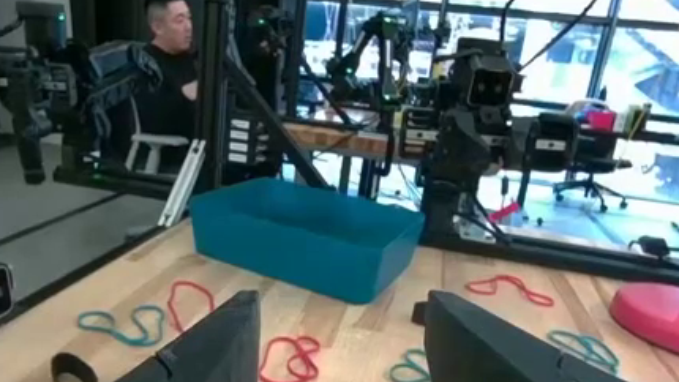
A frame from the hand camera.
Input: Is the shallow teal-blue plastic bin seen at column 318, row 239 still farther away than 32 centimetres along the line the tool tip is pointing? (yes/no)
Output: Yes
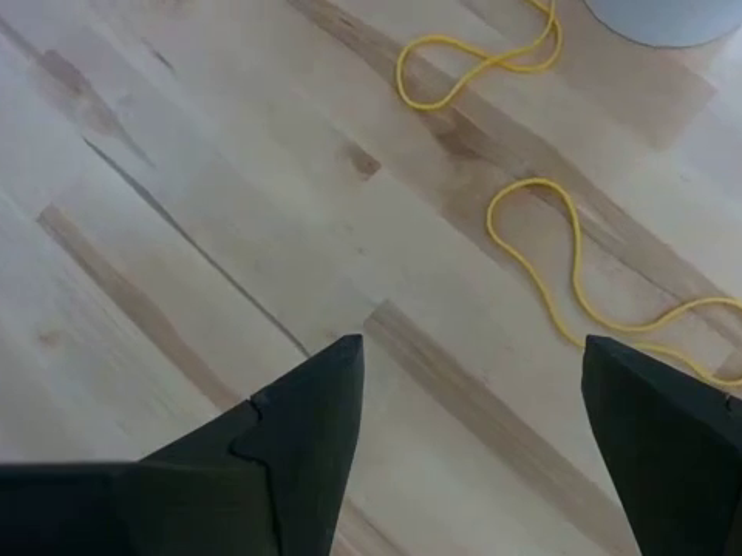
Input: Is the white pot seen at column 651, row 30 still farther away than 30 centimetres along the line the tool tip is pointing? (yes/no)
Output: No
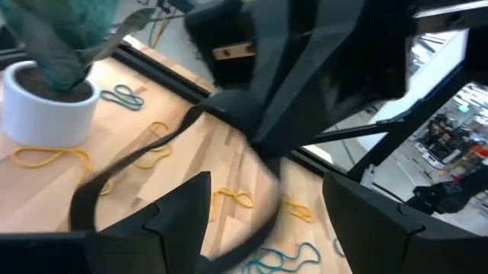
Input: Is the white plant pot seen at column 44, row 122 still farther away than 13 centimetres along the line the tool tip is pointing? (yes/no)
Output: Yes
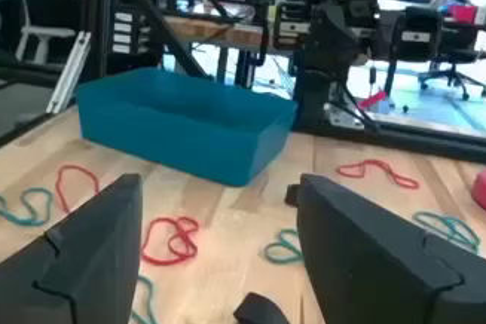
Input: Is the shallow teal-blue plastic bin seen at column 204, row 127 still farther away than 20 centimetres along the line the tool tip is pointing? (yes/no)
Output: Yes
